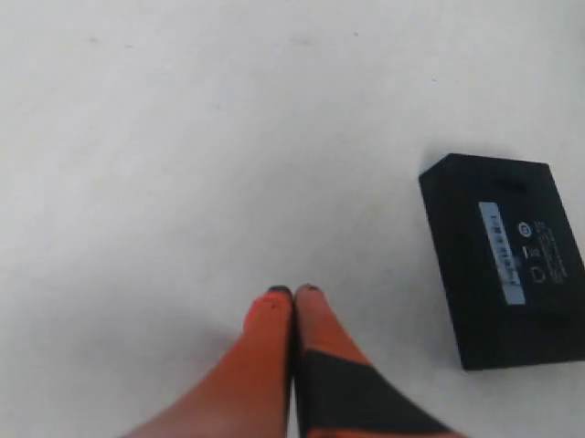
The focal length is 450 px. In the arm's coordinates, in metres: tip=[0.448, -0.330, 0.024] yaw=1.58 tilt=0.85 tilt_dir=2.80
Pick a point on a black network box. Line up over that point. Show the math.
Black network box: pixel (513, 273)
Where the gripper would land: (255, 335)
Offset right in the image ≈ 0.089 m
Offset up in the image ≈ 0.024 m
Image right, in the arm's axes = (cos(yaw), sin(yaw)) = (cos(1.58), sin(1.58)) = (-0.009, 1.000)
Image up, in the arm's axes = (-sin(yaw), cos(yaw)) = (-1.000, -0.009)
Move = offset right · image right + offset up · image up = 0.089 · (-0.009, 1.000) + 0.024 · (-1.000, -0.009) = (-0.025, 0.089) m
New position = tip + move = (0.448, -0.330) + (-0.025, 0.089) = (0.423, -0.241) m
Distance to move = √((-0.025)² + 0.089²) = 0.092 m
Lined up already (within 0.02 m)? 0.092 ≥ 0.02, so no
